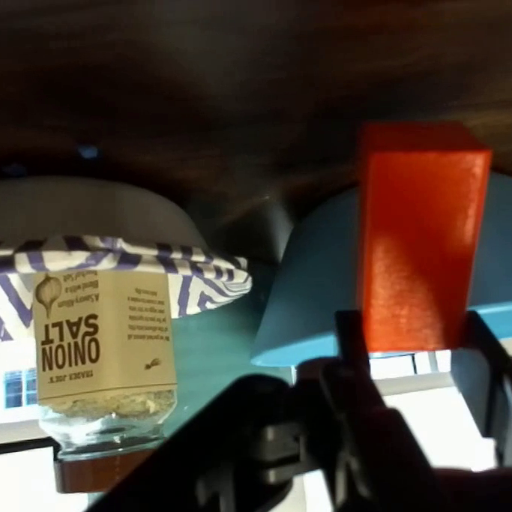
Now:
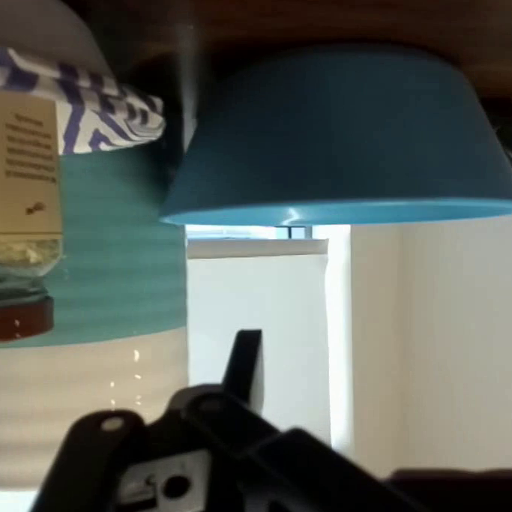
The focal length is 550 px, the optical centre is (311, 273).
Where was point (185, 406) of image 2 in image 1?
on the gripper
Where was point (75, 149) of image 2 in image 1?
[187, 311]
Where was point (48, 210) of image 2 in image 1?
[163, 364]
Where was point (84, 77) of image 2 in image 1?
[176, 251]
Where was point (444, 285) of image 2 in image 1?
out of view
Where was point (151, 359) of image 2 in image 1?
hidden
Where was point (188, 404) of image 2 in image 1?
on the gripper
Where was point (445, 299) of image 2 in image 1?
out of view
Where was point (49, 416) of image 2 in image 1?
out of view
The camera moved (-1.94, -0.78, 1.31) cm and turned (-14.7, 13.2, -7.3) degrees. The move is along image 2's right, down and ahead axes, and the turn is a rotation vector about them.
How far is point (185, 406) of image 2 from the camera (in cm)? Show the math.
Match in image 1: it moves with the camera, so can't triangulate
Depth by eye: about 11.4 cm
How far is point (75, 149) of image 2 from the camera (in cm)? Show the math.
Match in image 1: (187, 311)
Lens distortion: small
Without the rotation = (187, 311) rotated by (14.7, -13.2, 7.3) degrees = (45, 139)
Shift in x = 45 - 75 = -30 px
Pixels from centre = 45 - 311 = -266 px
Depth = (focal length * move right - pixels from centre * move ahead) / shift = (550 * (-1.94) - (-266) * 1.31) / (-30) = (-1067 - (-348.46)) / (-30) = -718.54 / (-30) = 24.0 cm
